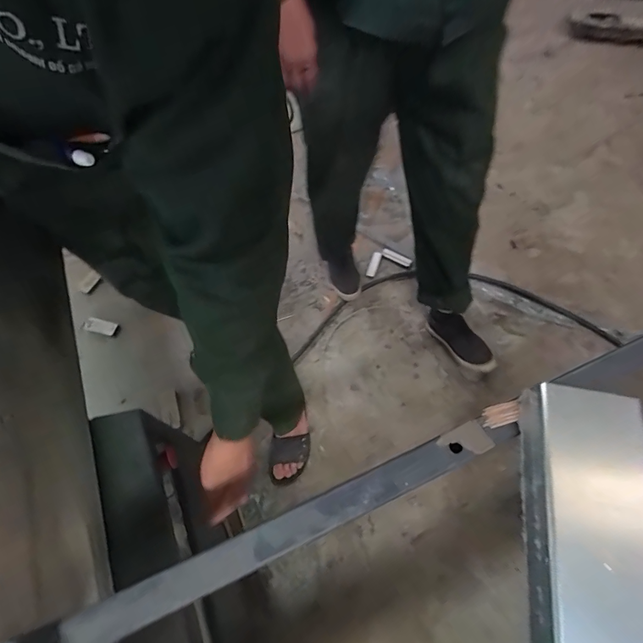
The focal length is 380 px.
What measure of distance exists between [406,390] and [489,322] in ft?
1.229

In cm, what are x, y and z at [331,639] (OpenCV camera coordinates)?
(2.4, 76.0, 90.5)

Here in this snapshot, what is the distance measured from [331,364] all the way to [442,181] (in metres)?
0.657

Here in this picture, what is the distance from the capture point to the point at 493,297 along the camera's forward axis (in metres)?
1.303

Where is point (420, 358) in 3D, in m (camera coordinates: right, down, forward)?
(0.326, 0.122, 1.244)

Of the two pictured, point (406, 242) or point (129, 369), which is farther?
point (406, 242)

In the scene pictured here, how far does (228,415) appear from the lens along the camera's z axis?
465 millimetres

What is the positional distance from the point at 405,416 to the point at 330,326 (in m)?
0.375

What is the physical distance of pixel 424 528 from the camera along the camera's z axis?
39.26 inches

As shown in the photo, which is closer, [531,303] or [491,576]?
[491,576]

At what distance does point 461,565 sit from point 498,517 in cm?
15.4

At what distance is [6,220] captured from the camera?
53.9 centimetres

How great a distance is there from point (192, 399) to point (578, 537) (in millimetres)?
1060

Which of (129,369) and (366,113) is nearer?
(366,113)

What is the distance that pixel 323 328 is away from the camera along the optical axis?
126.1cm

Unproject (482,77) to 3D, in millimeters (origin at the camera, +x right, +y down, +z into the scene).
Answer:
(270, -408, 634)

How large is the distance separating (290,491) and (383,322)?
1.994 feet

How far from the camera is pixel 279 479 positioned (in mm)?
1057

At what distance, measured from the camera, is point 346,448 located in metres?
1.109

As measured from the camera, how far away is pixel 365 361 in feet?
4.117

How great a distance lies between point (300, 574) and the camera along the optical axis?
37.53 inches

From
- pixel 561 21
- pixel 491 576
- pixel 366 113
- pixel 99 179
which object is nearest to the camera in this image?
pixel 99 179

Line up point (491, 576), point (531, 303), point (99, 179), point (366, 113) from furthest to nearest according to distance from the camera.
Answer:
point (531, 303) > point (491, 576) > point (366, 113) > point (99, 179)
